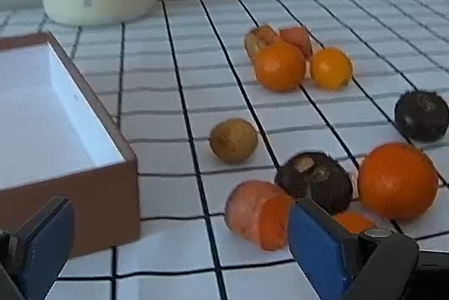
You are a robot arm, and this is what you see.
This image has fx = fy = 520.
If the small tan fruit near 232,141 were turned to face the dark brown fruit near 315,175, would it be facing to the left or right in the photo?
Right.

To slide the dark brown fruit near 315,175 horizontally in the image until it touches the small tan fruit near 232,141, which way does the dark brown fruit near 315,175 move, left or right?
Left.

